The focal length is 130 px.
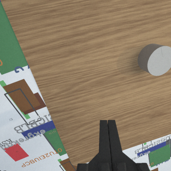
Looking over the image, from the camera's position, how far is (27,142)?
0.627ft

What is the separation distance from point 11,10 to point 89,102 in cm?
13.4

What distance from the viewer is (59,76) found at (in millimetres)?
155

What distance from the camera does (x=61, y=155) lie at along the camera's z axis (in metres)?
0.216

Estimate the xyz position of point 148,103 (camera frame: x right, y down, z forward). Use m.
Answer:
(0.103, 0.029, 0.201)

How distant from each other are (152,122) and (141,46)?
0.465ft

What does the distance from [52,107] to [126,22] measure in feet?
0.457

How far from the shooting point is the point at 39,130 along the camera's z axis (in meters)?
0.186

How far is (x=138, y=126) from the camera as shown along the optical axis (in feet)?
0.725

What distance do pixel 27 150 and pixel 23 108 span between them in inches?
2.97

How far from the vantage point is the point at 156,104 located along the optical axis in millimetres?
206

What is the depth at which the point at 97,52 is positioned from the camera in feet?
0.496

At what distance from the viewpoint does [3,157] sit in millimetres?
195

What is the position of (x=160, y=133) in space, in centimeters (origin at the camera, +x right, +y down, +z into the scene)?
(14.7, 9.5, 24.1)
